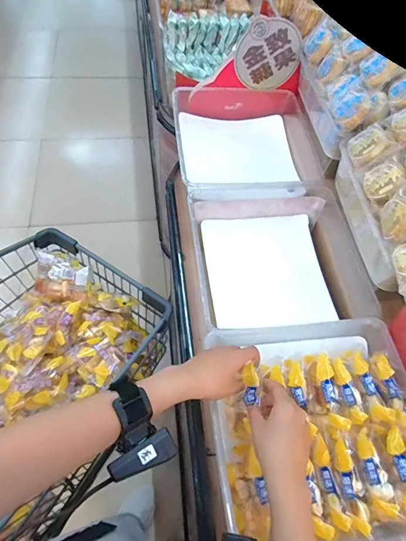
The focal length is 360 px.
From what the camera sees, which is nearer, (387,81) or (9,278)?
(387,81)

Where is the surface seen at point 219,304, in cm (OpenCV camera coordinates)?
(6.1, 12.6, 134.0)

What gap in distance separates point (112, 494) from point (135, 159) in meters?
1.622

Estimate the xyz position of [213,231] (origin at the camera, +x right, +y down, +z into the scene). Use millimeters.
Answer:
(35, -134, 1255)

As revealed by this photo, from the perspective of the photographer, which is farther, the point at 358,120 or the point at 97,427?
the point at 358,120

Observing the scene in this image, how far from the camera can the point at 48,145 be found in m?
1.982

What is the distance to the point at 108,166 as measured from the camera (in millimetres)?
2025

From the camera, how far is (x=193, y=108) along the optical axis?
0.914 m

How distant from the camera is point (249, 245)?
1282 mm

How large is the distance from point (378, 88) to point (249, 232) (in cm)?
65.6

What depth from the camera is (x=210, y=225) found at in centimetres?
124.9

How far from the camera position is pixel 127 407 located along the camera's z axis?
1.215 feet

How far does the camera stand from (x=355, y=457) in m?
0.495

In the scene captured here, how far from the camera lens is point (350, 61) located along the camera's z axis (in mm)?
715

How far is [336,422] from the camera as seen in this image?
19.68 inches

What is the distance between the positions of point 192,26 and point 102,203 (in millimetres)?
1144

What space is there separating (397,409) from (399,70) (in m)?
0.570

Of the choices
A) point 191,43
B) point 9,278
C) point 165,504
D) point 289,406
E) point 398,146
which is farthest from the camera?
point 165,504

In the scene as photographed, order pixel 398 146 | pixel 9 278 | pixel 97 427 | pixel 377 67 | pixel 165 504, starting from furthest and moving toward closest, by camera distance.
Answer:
1. pixel 165 504
2. pixel 9 278
3. pixel 377 67
4. pixel 398 146
5. pixel 97 427

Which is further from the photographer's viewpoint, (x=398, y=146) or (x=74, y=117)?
(x=74, y=117)

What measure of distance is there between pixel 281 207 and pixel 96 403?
1.908 ft

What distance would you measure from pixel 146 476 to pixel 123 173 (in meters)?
1.502

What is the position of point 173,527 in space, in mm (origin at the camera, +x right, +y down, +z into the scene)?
(-90, 782, 1107)
